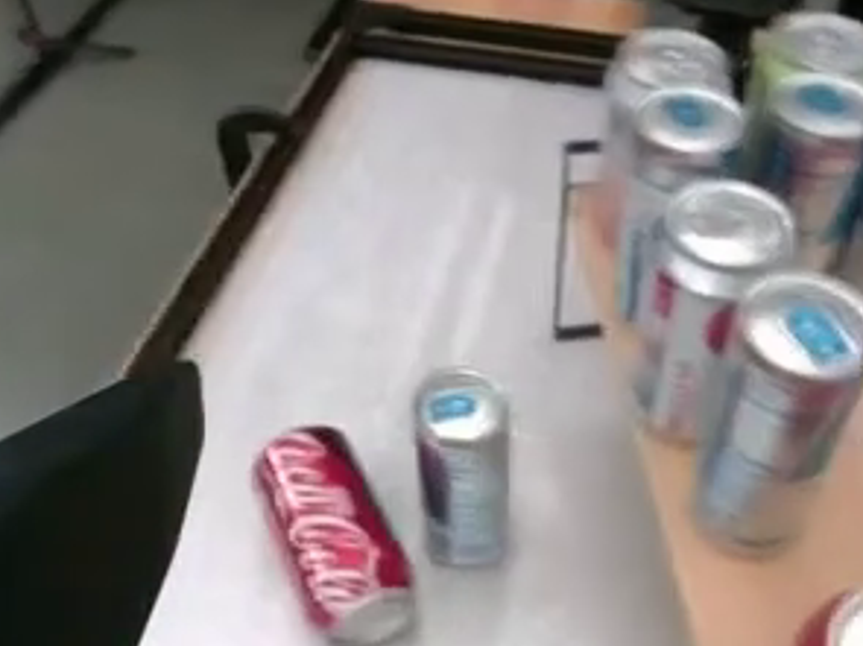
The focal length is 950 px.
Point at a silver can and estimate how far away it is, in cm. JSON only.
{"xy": [805, 314], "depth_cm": 35.2}
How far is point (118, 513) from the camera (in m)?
0.087
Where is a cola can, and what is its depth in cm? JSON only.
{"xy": [343, 556], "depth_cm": 51.6}
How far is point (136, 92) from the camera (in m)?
2.358
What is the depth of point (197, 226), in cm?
200.9
